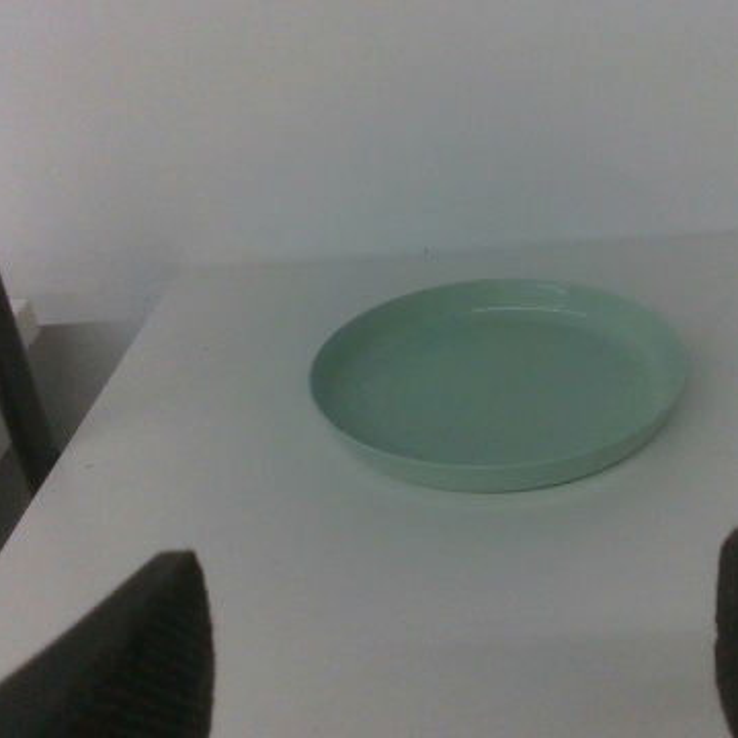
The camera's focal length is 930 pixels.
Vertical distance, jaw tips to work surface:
6.3 in.
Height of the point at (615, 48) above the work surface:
5.1 in.
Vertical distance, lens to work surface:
9.7 in.
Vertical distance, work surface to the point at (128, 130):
4.0 in.
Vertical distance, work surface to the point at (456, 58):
5.2 in.
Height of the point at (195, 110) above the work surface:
4.4 in.
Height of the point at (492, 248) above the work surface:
0.0 in.
